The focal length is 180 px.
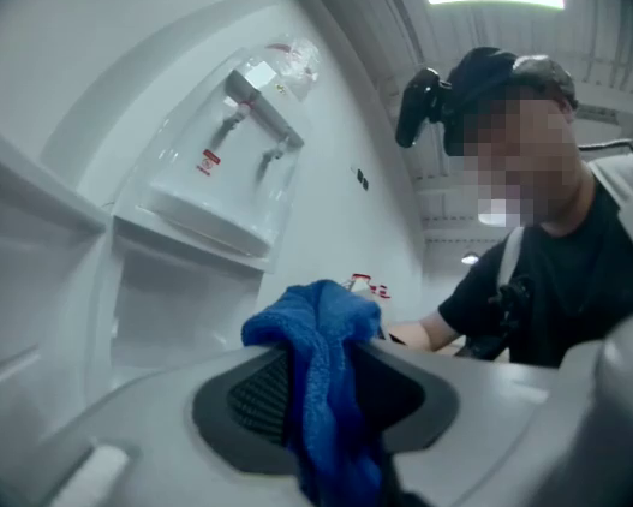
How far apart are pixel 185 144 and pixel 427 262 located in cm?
469.3

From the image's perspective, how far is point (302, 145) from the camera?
0.434 meters

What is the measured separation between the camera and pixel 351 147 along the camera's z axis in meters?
1.260

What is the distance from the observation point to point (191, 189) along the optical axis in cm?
25.6

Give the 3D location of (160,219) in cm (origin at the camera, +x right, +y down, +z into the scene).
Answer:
(-21.2, -4.6, 19.9)

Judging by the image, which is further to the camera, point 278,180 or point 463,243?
point 463,243

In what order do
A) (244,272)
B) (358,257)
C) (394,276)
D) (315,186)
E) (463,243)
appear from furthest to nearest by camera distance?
(463,243), (394,276), (358,257), (315,186), (244,272)

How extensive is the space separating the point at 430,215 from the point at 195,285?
4.187 metres

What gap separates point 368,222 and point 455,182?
2.386 metres

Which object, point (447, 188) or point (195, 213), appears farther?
point (447, 188)

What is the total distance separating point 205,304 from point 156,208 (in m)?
0.198

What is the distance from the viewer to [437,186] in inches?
108.85

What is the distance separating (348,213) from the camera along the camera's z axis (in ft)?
4.092

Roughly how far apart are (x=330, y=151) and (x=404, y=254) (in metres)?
1.922

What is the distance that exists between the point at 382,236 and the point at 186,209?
5.846 ft

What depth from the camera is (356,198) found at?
1.326 m

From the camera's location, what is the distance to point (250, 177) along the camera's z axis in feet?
1.154

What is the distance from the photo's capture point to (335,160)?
1.099 metres

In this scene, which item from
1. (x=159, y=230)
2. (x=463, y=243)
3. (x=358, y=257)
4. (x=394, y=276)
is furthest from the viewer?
(x=463, y=243)

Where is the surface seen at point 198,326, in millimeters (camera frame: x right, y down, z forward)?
(-225, 140, 298)

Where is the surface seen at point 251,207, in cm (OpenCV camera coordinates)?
(-13.5, -9.7, 35.9)

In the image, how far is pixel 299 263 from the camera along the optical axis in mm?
882

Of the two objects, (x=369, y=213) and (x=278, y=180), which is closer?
(x=278, y=180)
